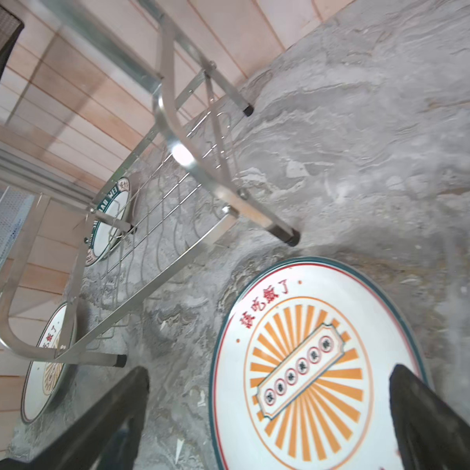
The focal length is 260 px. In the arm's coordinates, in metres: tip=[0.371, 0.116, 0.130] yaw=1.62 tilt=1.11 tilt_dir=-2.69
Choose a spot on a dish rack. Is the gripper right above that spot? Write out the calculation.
Dish rack: pixel (188, 203)
Spot straight below the gripper: (381, 386)
Gap right in the image ≈ -0.262 m
Gap up in the image ≈ 0.246 m
Image right, in the arm's axes = (cos(yaw), sin(yaw)) = (cos(1.62), sin(1.62)) = (-0.049, 0.999)
Image up, in the arm's axes = (-sin(yaw), cos(yaw)) = (-0.999, -0.049)
Move = gap right × image right + gap up × image up = -0.262 × (-0.049, 0.999) + 0.246 × (-0.999, -0.049) = (-0.233, -0.274) m
Target = tip + move = (0.371, 0.116) + (-0.233, -0.274) = (0.138, -0.158) m
Length of the move = √((-0.233)² + (-0.274)²) = 0.360 m
Lined up (within 0.02 m)? 0.360 ≥ 0.02, so no
